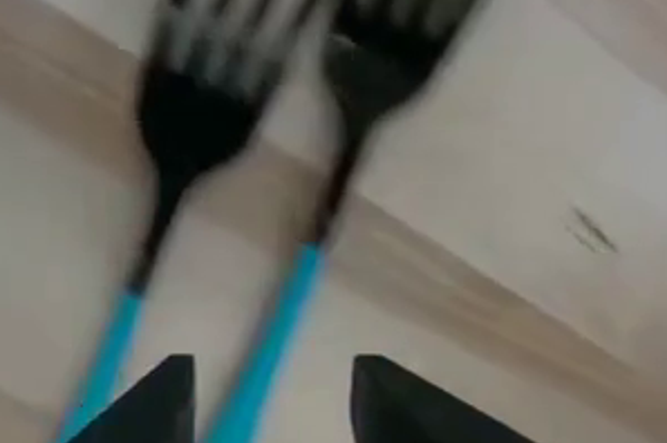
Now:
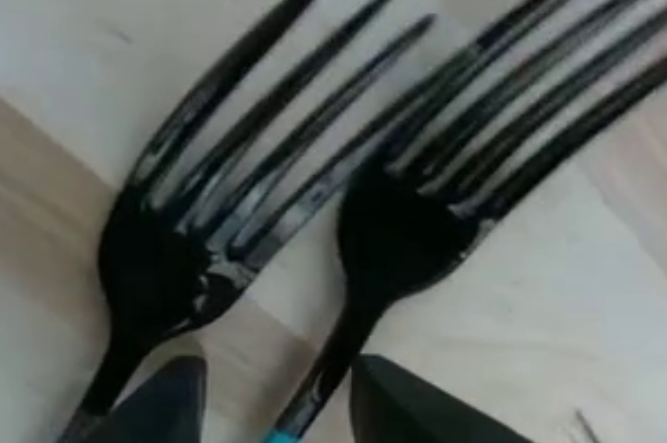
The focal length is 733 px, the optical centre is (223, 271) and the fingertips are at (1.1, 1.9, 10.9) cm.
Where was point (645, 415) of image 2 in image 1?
[639, 202]
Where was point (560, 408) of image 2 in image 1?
[559, 208]
